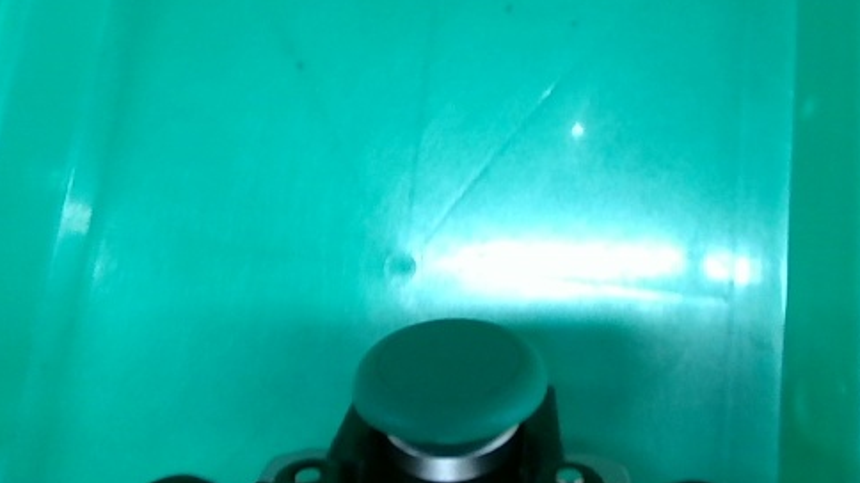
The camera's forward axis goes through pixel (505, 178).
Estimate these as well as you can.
Provide the 3D position vector of the green button in the camera's frame, axes x right, y down, z forward, in m.
(-0.012, 0.040, 0.132)
